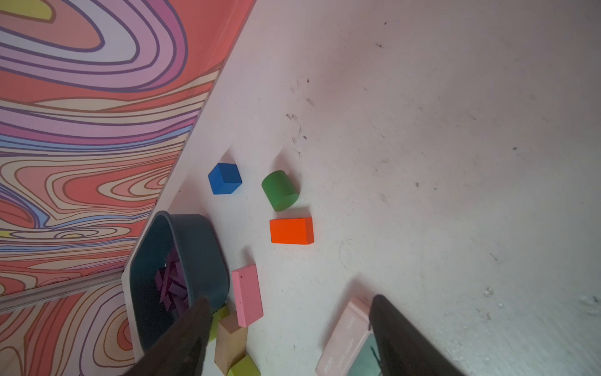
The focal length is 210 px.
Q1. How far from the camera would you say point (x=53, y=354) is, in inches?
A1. 22.7 in.

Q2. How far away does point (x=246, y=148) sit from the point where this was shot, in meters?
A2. 0.289 m.

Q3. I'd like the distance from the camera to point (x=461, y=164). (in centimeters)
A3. 14.5 cm.

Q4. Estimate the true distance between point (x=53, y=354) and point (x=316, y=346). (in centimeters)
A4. 81.3 cm.

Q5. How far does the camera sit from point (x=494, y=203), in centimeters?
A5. 13.5 cm.

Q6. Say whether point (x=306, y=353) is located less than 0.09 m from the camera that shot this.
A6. No.

